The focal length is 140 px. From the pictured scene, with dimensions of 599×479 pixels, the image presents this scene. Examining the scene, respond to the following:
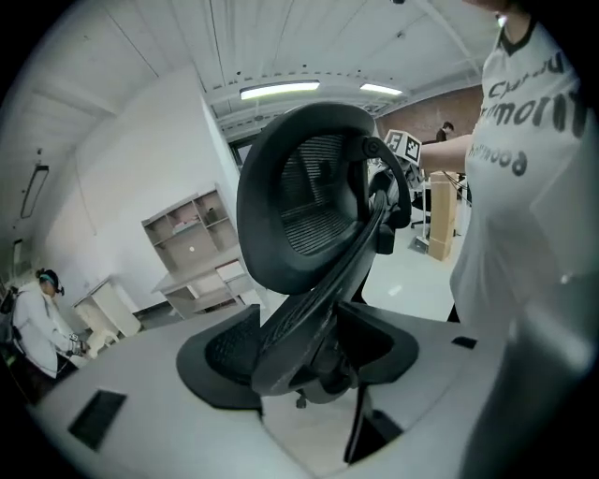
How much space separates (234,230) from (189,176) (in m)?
0.67

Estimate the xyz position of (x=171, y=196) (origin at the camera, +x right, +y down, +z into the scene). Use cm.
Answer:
(-118.1, -37.7, 103.5)

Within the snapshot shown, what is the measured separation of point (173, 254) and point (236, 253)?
755mm

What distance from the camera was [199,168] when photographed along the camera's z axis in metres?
1.06

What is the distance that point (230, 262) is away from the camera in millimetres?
1041

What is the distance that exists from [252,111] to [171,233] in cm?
257.5

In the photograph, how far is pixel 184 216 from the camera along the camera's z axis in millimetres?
1102

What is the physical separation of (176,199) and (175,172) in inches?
9.99

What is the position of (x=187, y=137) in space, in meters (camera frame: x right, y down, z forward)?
(-1.010, -0.919, 0.930)

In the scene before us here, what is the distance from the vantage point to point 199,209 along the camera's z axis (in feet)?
3.63

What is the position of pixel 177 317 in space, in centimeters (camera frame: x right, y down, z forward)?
(-125.7, 84.2, 108.4)

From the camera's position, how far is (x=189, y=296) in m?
1.25

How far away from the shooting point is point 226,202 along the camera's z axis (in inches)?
46.66

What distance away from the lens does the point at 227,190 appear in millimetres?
1200

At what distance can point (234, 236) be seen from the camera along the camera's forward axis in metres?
1.31

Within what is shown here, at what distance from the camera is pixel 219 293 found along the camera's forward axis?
54.20 inches
